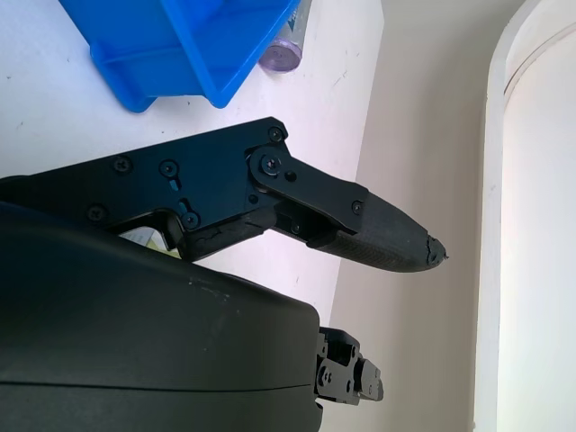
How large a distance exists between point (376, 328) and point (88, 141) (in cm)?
44.5

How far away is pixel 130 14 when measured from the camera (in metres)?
0.17

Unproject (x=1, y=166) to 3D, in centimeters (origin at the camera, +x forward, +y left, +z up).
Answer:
(17.5, 14.7, 2.5)

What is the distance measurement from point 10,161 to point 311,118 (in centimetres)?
35.4

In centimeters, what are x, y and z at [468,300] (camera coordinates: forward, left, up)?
(49.0, -24.1, -11.6)

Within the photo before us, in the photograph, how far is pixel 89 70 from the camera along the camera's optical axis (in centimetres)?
20.9

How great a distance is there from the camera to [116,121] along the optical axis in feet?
0.76

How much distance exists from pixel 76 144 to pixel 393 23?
69.0 cm

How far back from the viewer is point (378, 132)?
2.102 ft

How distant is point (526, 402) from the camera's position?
0.47 meters

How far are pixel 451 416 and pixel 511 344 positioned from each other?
13.2 cm

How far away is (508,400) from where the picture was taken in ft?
1.55

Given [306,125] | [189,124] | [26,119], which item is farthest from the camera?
[306,125]

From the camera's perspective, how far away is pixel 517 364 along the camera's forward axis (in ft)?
1.57

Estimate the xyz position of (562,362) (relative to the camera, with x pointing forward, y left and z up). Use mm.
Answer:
(465, -354, -193)

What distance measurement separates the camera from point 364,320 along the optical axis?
52.9 cm

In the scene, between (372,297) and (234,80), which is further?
(372,297)

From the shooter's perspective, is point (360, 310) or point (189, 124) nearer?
point (189, 124)

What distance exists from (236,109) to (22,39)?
0.18 m

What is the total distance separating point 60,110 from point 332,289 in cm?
44.1

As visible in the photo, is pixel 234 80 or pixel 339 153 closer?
pixel 234 80

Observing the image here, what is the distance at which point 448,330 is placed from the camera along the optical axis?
488mm

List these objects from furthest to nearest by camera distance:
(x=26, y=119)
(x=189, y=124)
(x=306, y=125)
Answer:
(x=306, y=125) > (x=189, y=124) > (x=26, y=119)
